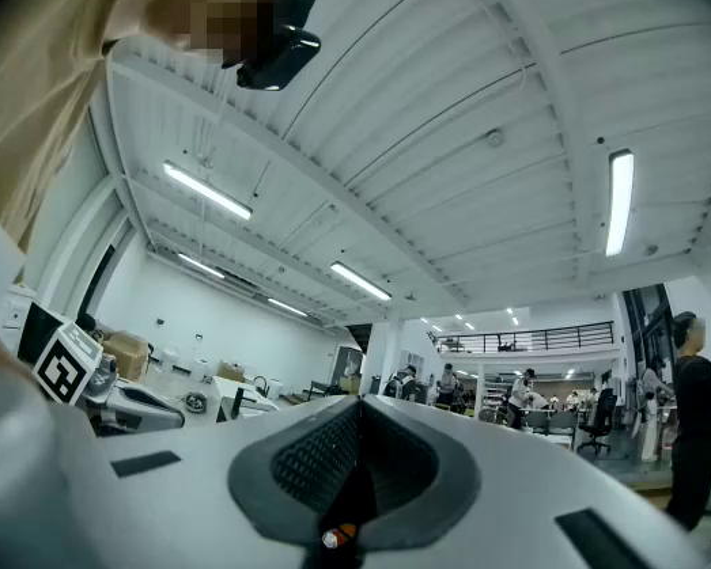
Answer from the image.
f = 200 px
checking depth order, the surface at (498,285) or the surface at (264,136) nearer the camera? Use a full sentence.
Weighing the surface at (498,285) against the surface at (264,136) for camera distance, the nearer is the surface at (264,136).
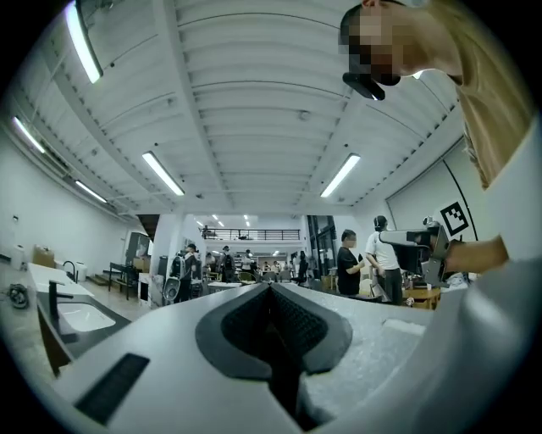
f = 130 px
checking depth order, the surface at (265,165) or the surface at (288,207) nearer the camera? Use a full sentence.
Weighing the surface at (265,165) against the surface at (288,207) for camera distance, the nearer is the surface at (265,165).
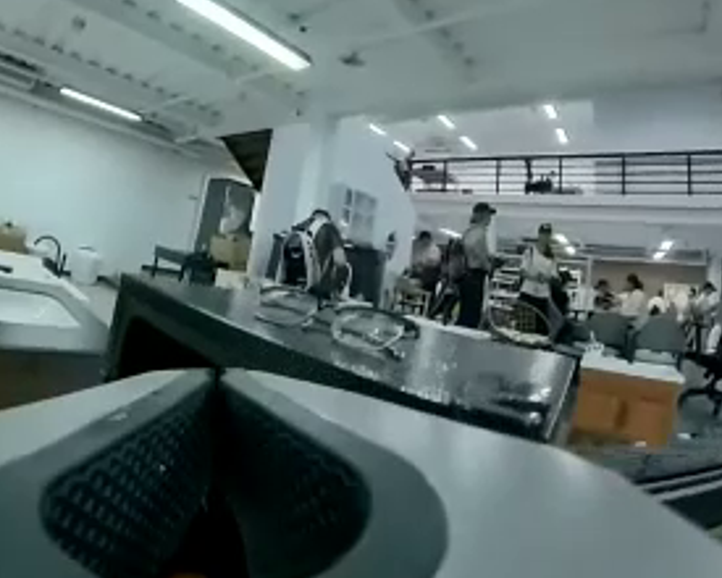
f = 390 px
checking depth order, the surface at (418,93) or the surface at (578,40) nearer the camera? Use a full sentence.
Weighing the surface at (418,93) against the surface at (578,40) for camera distance, the nearer is the surface at (578,40).
